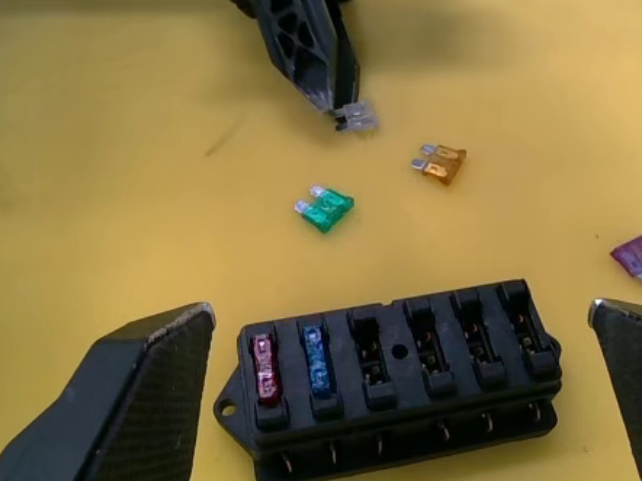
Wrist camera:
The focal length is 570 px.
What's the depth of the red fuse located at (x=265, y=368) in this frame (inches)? 6.3 in
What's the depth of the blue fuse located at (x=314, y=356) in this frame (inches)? 6.4 in
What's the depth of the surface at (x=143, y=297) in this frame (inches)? 8.0 in
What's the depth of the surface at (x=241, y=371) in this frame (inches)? 6.8 in
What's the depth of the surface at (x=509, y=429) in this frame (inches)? 6.6 in
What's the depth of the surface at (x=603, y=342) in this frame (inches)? 4.0 in
